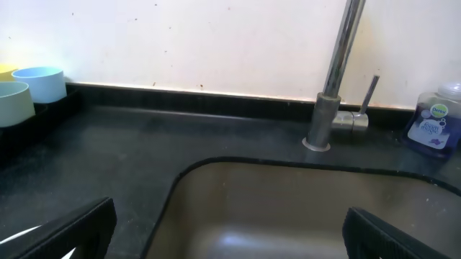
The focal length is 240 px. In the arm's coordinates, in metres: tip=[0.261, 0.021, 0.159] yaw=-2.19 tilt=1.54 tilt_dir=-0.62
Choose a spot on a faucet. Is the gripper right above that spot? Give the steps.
Faucet: pixel (338, 72)
Spot straight below the gripper: below the image
Error right in the image ≈ 0.161 m
Error up in the image ≈ 0.288 m
Image right, in the arm's axes = (cos(yaw), sin(yaw)) = (cos(-2.19), sin(-2.19)) = (-0.580, -0.814)
Image up, in the arm's axes = (-sin(yaw), cos(yaw)) = (0.814, -0.580)
Move = error right × image right + error up × image up = 0.161 × (-0.580, -0.814) + 0.288 × (0.814, -0.580) = (0.141, -0.298) m
New position = tip + move = (0.261, 0.021) + (0.141, -0.298) = (0.402, -0.277) m
Length of the move = √(0.141² + (-0.298)²) = 0.330 m
Lined up (within 0.02 m)? 0.330 ≥ 0.02, so no
